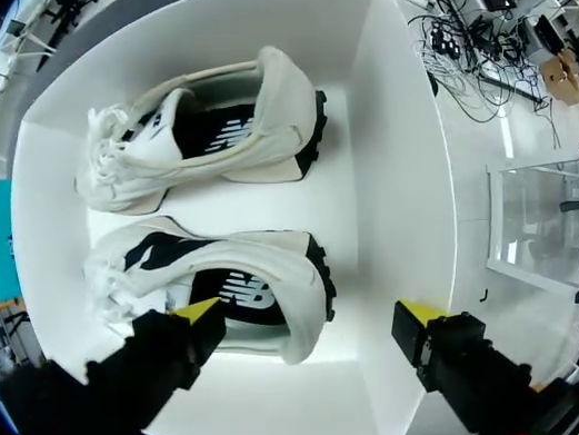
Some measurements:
farther object (the point at (118, 177) | the point at (409, 259)): The point at (118, 177).
front-most of the point at (271, 100), the point at (158, 110): The point at (271, 100).
the point at (328, 131) z distance from camera: 212 mm.
the point at (238, 340) depth (from camera): 149 mm.
